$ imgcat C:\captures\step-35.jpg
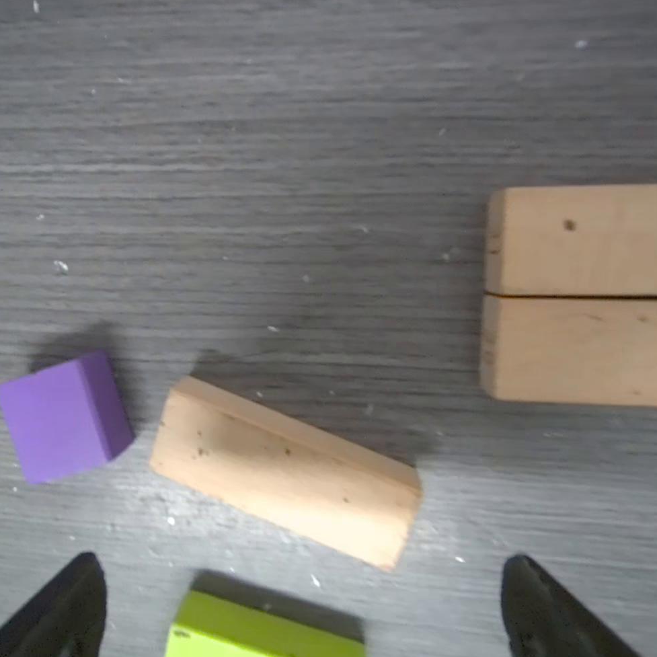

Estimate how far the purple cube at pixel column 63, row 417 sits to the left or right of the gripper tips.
left: 7 cm
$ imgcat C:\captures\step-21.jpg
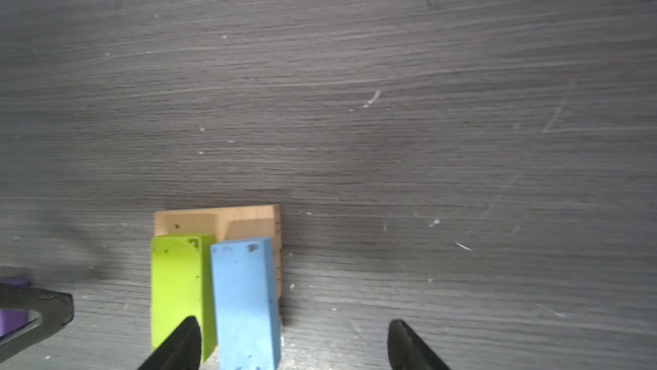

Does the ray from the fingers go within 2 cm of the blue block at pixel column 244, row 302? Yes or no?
no
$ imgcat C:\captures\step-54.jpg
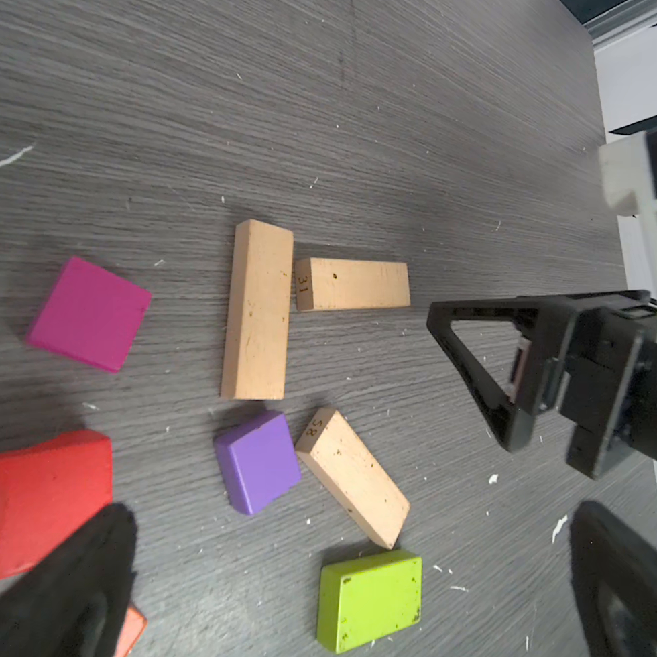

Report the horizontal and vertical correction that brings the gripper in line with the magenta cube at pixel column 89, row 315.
left: 9 cm, up: 1 cm
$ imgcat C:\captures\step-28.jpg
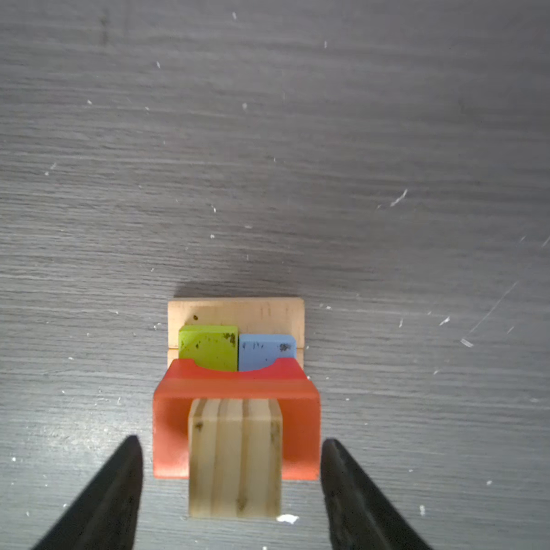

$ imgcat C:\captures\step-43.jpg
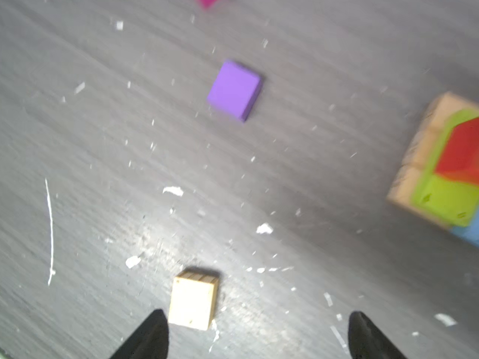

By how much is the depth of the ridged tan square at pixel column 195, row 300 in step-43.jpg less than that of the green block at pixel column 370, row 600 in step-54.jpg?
5 cm
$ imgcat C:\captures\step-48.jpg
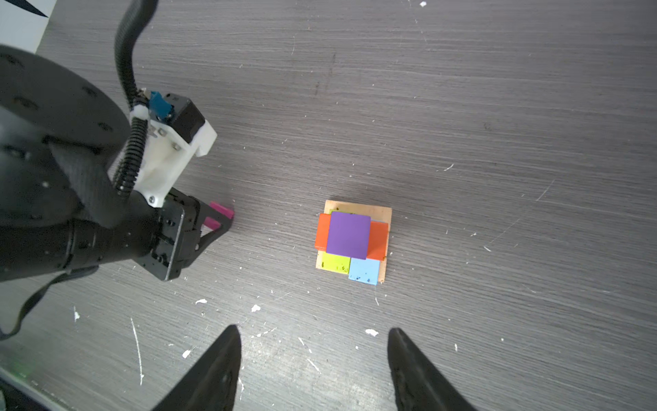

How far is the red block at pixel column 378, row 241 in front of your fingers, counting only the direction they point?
about 10 cm
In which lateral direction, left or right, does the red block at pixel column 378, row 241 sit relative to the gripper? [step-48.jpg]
right
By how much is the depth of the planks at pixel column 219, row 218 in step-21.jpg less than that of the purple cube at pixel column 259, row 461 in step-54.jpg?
4 cm
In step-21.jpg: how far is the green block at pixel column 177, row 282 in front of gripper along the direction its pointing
about 4 cm
